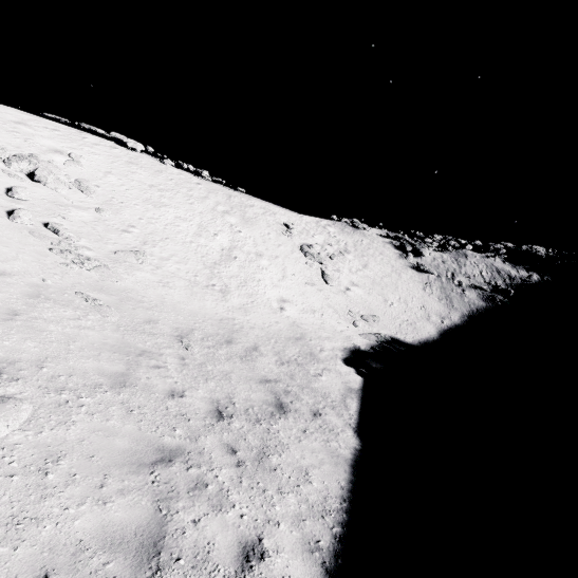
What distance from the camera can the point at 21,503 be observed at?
332 centimetres

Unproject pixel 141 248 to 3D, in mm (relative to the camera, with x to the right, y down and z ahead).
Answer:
(-7493, -2008, 16956)

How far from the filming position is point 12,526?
3043 millimetres

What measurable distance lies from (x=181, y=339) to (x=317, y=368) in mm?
5794

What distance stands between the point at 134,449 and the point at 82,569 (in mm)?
2110

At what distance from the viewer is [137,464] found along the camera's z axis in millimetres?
4676

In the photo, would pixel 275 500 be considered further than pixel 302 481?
No

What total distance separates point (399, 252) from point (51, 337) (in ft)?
114

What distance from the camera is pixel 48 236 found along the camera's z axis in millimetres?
12706

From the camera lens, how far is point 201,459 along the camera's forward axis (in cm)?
545

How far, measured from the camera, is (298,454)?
22.5 feet

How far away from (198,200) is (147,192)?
16.2 ft

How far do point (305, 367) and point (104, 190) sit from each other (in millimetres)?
16044

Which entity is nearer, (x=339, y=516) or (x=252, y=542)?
(x=252, y=542)

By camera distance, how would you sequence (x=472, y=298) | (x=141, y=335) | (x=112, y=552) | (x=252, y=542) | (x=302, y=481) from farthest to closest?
(x=472, y=298) > (x=141, y=335) > (x=302, y=481) > (x=252, y=542) > (x=112, y=552)

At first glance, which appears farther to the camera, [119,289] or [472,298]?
[472,298]

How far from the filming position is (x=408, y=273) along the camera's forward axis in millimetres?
33168

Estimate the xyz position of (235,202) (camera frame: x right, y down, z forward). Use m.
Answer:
(-5.03, -7.99, 31.70)

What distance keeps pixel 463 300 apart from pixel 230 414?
28271mm

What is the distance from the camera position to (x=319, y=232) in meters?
35.1

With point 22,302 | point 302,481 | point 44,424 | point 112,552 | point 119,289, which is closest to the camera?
point 112,552

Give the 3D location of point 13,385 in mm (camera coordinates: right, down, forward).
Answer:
(-4532, 1583, 5306)

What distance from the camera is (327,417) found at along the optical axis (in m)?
9.56
